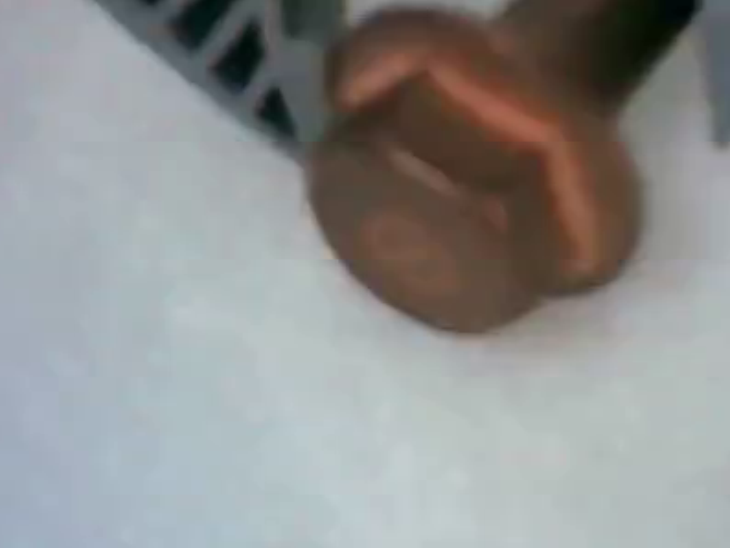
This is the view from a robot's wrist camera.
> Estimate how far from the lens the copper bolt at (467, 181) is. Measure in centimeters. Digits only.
7.7
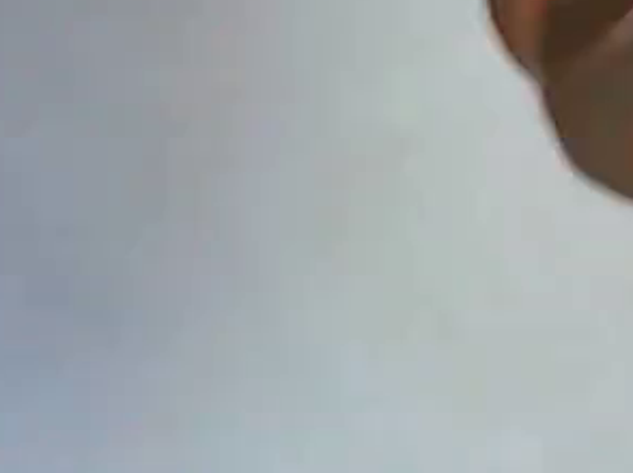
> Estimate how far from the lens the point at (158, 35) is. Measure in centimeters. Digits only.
31.0
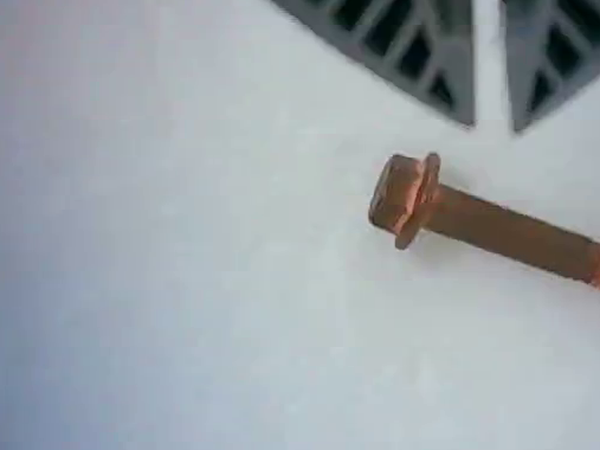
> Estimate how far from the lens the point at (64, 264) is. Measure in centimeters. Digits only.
25.2
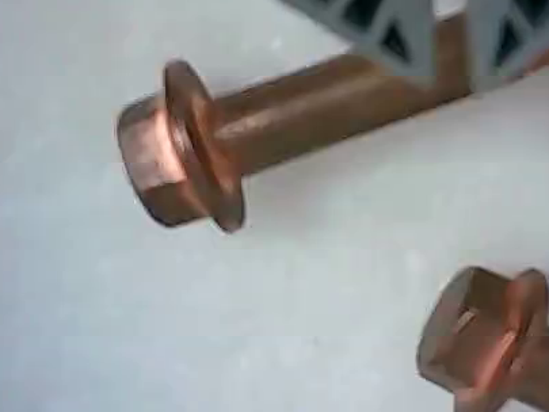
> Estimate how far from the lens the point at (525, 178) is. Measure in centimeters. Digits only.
17.9
